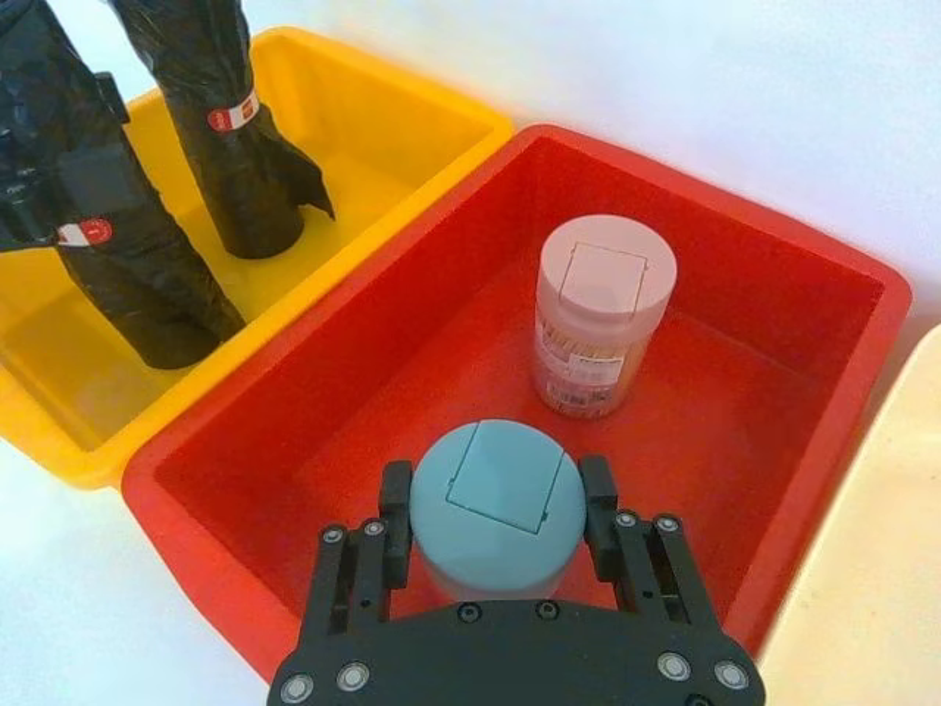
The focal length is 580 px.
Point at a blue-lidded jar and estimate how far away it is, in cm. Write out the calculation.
Location: (496, 493)
Edges: (409, 508), (584, 508)
Apparent span = 584 − 409 = 175 px
Real span ≈ 4.5 cm
Distance from the camera = focal length × real span ÷ apparent span = 580 × 4.5 ÷ 175 = 14.9 cm
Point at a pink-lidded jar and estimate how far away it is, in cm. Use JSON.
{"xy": [603, 315], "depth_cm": 19.9}
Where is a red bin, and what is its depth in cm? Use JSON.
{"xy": [824, 294], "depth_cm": 23.7}
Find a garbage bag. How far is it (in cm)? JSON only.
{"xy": [222, 147], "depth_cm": 26.4}
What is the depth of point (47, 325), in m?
0.29
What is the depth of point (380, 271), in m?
0.23
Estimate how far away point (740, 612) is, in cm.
14.9
